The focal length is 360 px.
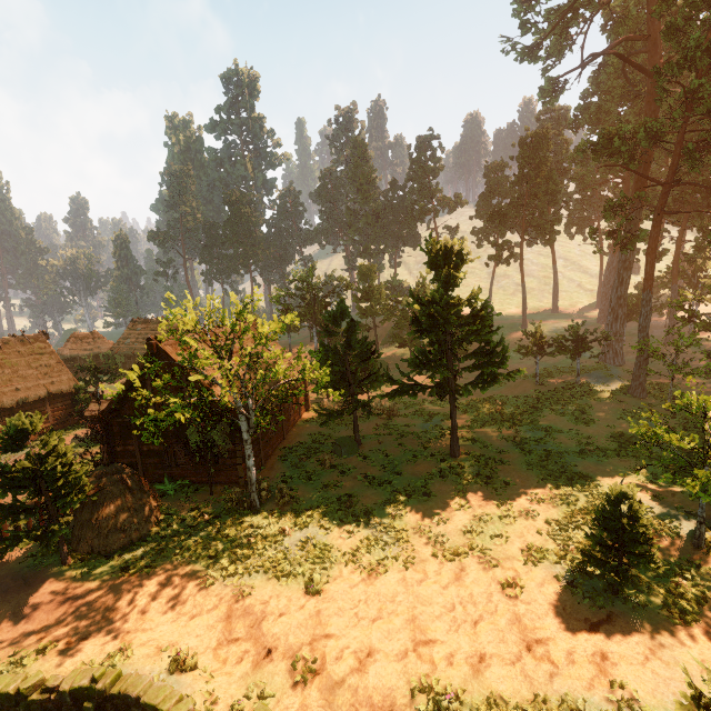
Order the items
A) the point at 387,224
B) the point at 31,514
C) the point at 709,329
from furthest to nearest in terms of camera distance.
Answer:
the point at 387,224 → the point at 709,329 → the point at 31,514

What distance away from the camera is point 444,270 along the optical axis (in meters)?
16.2

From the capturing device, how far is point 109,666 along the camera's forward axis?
10031 millimetres

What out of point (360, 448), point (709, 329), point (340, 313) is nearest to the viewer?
point (340, 313)

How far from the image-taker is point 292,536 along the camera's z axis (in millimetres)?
14883

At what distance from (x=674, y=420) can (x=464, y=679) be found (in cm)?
2205

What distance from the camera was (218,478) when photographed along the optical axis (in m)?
19.1

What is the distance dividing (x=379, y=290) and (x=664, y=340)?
35.0 meters

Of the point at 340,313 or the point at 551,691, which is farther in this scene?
the point at 340,313

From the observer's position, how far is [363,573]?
1262cm

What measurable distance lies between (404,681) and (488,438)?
45.6ft

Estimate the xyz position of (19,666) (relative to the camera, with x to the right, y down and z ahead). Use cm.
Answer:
(-972, 898, 1028)

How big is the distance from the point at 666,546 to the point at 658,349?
1514cm

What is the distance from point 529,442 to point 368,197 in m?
58.0

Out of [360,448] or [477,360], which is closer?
[477,360]

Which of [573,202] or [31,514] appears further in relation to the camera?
[573,202]

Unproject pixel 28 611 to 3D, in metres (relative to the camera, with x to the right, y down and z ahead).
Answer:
(-11.15, 8.73, 12.12)

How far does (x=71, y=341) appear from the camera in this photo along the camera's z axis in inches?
2079

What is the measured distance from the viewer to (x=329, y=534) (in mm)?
14789

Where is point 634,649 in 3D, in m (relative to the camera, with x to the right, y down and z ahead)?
(7.21, 7.58, 9.17)

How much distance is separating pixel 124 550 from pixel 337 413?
11358mm

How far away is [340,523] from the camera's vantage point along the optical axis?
1527 cm

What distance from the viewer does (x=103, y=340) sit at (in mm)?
54781
